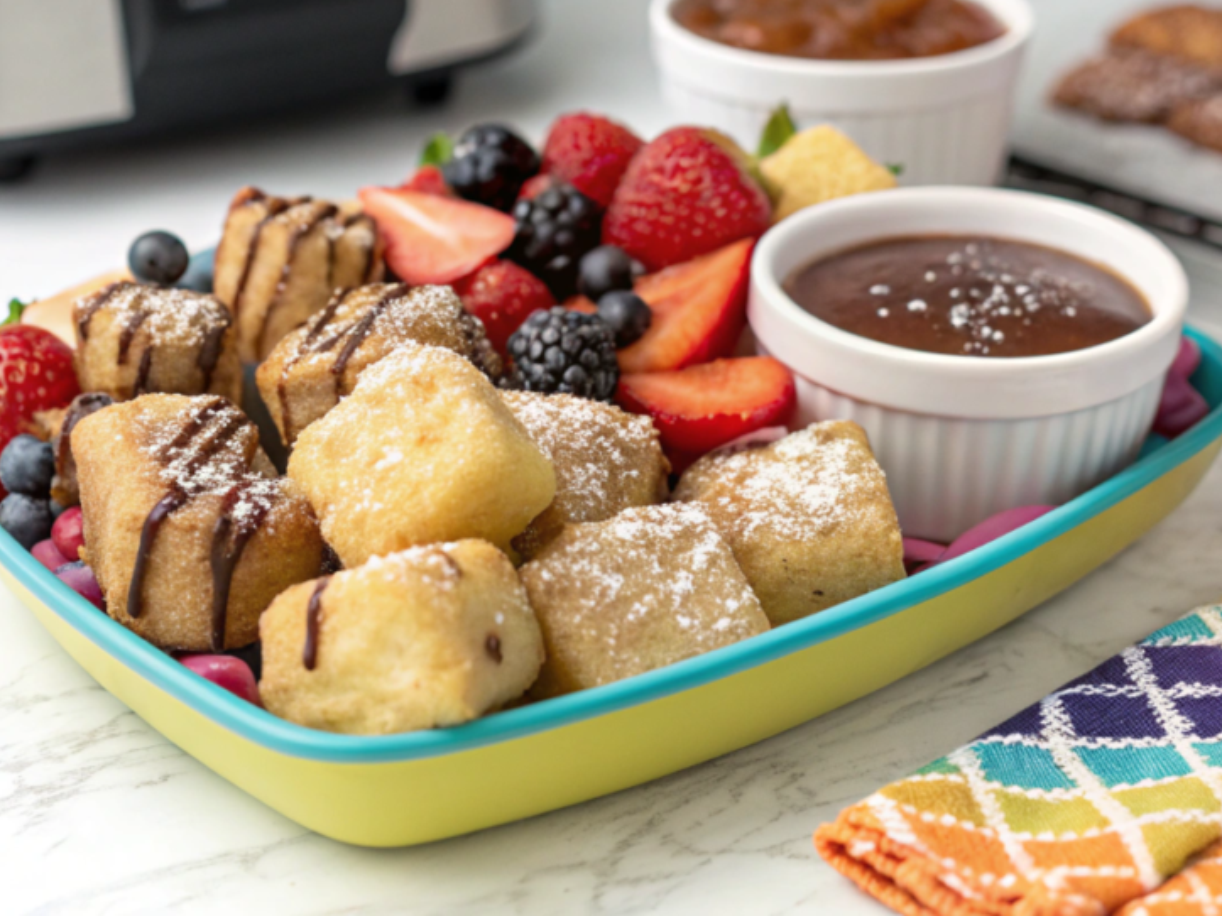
> Tell me the distance between the blackberry at 565,354 and the strawberry at 710,403. Report lengths in centimeters. Tell me briefly.
I'd say 3.3cm.
> Tell me the distance between the brown dipping sauce at 969,296 and the golden fried pastry roll at 403,643. Report lengths in centimeters. Tell me briefly.
I'd say 16.7cm.
> Tell me the distance between the yellow serving platter at 631,705 and the white ceramic ramekin at 964,399. Report lengths in centimeters. Tell me briefly.
I'd say 10.7cm.
> Tell me: the golden fried pastry roll at 403,643 or the white ceramic ramekin at 964,399, which is nearer the camera? Tell me briefly.
The golden fried pastry roll is closest.
